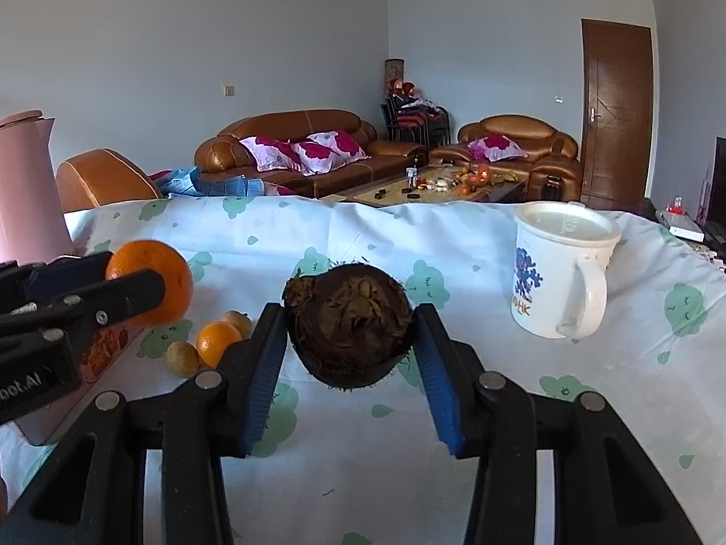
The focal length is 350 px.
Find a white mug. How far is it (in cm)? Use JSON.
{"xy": [563, 250], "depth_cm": 22.2}
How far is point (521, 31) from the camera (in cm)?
334.1
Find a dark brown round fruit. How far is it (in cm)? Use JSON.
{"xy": [350, 330], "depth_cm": 10.3}
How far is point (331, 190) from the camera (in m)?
2.531
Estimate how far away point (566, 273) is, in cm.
22.5
